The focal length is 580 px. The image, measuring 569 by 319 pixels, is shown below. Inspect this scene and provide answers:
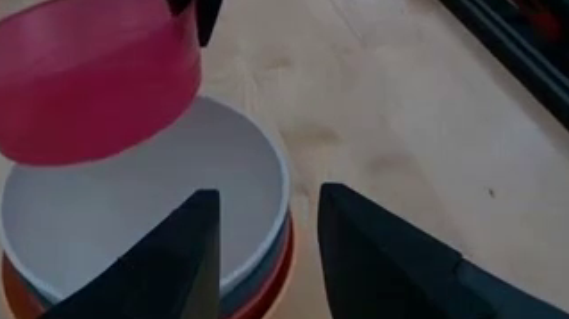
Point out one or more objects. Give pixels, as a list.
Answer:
- white bowl (152, 214)

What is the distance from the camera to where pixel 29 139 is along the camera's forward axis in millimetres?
221

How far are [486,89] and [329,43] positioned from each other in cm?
14.3

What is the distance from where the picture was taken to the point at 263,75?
0.521 m

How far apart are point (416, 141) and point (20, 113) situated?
0.327 meters

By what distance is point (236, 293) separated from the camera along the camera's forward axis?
268 millimetres

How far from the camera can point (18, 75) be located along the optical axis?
26.2 centimetres

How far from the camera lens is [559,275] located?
15.44 inches

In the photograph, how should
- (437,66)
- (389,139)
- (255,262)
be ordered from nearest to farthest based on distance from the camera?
(255,262)
(389,139)
(437,66)

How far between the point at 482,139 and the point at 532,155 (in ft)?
0.118

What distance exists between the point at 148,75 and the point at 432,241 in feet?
0.554

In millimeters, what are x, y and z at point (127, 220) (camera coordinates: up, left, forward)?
(-36, 92, 335)

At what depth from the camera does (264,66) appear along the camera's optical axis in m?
0.531

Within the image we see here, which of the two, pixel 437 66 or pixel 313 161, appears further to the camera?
pixel 437 66

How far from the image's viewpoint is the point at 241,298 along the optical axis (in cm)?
27.6

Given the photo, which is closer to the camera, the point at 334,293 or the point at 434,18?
the point at 334,293

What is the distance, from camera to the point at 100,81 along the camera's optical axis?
213mm

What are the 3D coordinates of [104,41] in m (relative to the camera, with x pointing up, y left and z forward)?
(0.058, 0.090, 0.277)
